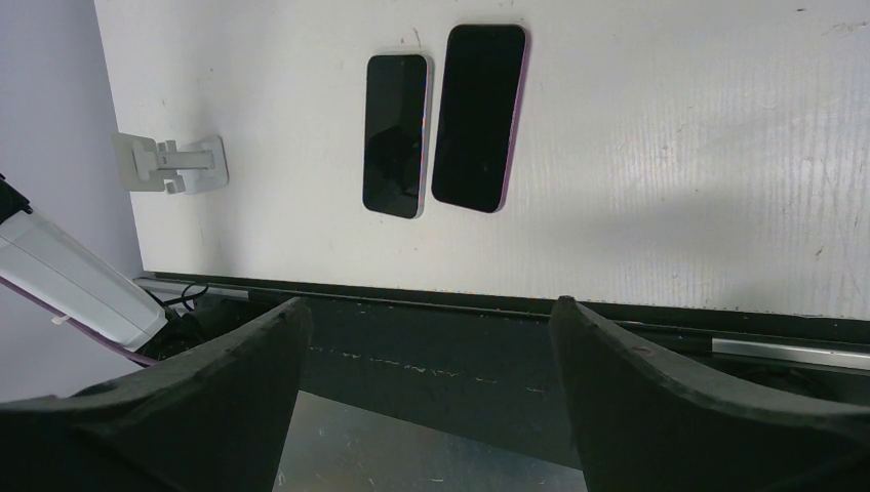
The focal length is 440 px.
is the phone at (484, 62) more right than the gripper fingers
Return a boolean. true
